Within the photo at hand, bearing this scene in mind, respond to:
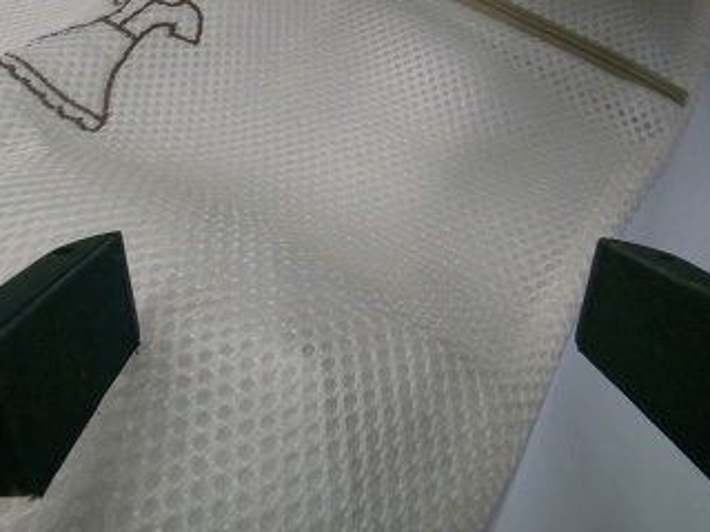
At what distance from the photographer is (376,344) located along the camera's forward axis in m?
0.110

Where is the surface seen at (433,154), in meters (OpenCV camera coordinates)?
(0.028, -0.040, 0.173)

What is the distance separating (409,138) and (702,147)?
0.370 ft

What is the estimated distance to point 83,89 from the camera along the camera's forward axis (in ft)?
0.539

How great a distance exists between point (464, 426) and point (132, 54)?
171 millimetres

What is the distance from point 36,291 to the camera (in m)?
0.065

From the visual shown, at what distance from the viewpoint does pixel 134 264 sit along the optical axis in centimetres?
11.1

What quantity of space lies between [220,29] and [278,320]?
0.137 meters

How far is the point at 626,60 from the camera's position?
191mm

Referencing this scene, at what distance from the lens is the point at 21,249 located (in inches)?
4.58

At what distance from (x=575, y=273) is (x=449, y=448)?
0.248 ft

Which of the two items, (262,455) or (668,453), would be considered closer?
(262,455)

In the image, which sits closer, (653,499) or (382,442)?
(382,442)

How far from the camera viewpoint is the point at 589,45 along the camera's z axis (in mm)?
193

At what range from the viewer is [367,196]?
160 mm

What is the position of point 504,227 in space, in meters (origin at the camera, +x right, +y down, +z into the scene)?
(0.048, -0.013, 0.160)

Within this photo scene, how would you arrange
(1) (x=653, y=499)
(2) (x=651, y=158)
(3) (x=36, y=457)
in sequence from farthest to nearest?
1. (2) (x=651, y=158)
2. (1) (x=653, y=499)
3. (3) (x=36, y=457)
